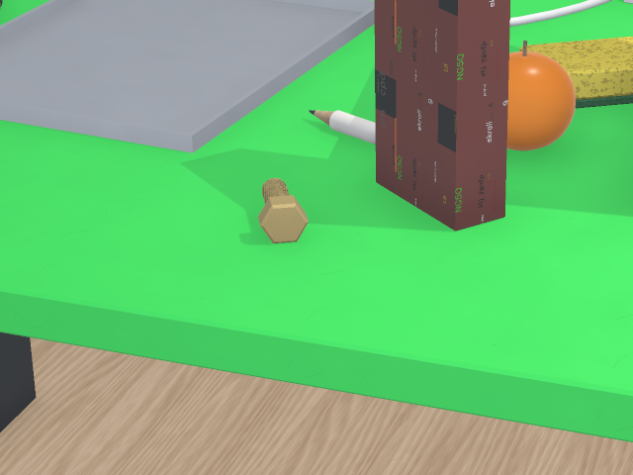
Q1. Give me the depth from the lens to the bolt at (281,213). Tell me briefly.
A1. Around 106.1 centimetres.

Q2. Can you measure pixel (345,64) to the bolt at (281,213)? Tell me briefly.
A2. roughly 31.4 centimetres

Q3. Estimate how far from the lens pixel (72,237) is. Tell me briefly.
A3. Somewhere near 108.5 centimetres.

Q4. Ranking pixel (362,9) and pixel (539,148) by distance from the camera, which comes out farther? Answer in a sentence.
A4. I'd go with pixel (362,9).

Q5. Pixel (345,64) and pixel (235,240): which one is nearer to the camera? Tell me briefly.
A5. Pixel (235,240), it seems.

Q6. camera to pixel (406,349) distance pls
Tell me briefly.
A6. 94.9 centimetres or so.

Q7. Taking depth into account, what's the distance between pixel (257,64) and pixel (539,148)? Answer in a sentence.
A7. My estimate is 25.4 centimetres.

